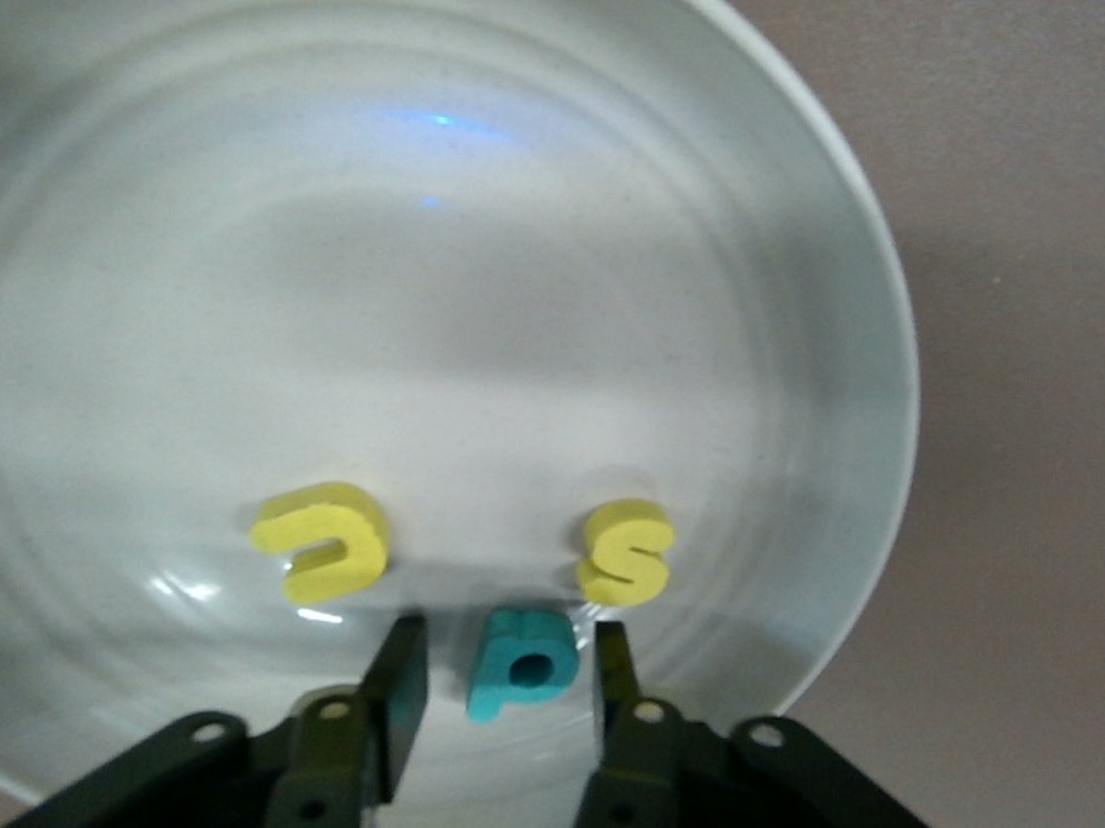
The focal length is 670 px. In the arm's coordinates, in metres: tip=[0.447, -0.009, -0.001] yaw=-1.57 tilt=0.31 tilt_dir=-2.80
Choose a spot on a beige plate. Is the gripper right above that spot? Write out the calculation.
Beige plate: at (857, 309)
Spot straight below the gripper: (512, 659)
Offset right in the picture ~ 0.063 m
Offset up in the picture ~ 0.090 m
Picture right, in the arm's axes = (cos(yaw), sin(yaw)) = (cos(-1.57), sin(-1.57)) = (0.001, -1.000)
Picture up, in the arm's axes = (-sin(yaw), cos(yaw)) = (1.000, 0.001)
Move = offset right * picture right + offset up * picture up = 0.063 * (0.001, -1.000) + 0.090 * (1.000, 0.001) = (0.090, -0.063) m
Target = tip + move = (0.447, -0.009) + (0.090, -0.063) = (0.537, -0.072) m
Distance to move = sqrt(0.090**2 + (-0.063)**2) = 0.110 m
Lined up (within 0.02 m)? 0.110 >= 0.02, so no
